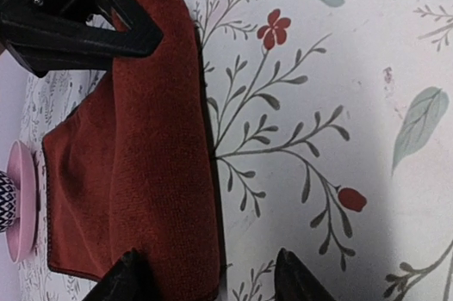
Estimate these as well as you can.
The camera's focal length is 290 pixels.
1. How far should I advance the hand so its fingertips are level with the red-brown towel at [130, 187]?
0.029 m.
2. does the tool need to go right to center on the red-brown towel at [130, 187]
Nope.
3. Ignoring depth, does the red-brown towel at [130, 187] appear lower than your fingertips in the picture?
Nope.
